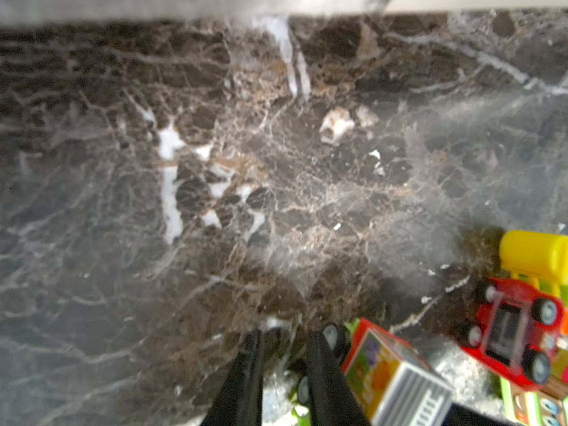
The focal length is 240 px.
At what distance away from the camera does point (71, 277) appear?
0.081 m

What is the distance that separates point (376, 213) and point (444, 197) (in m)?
0.041

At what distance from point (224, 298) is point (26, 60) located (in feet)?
0.316

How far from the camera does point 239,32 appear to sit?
8.9 cm

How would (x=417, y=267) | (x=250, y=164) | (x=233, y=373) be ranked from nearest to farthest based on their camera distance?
(x=233, y=373) → (x=250, y=164) → (x=417, y=267)

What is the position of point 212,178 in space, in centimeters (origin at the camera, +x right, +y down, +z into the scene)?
(-2.7, -1.2, 9.0)

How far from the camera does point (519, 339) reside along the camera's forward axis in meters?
0.111

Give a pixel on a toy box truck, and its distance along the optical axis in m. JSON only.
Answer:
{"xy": [393, 380], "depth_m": 0.072}

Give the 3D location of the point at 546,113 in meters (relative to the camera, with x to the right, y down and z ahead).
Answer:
(0.154, -0.054, 0.138)

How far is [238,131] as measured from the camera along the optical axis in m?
0.091

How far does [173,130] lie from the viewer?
0.280 feet

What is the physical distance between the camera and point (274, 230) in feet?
0.322

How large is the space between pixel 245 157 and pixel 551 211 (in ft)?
0.614

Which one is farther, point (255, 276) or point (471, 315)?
point (471, 315)

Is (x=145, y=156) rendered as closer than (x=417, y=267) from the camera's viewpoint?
Yes

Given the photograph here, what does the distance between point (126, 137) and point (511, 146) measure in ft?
0.615

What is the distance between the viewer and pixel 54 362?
8.1cm

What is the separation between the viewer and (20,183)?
0.075m
